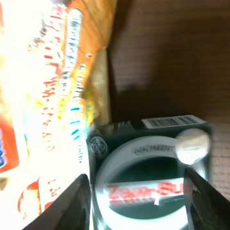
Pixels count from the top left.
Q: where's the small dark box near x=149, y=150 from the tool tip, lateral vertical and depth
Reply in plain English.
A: 0.9 cm to the right, 1.5 cm up and 0.9 cm forward, gripper frame.
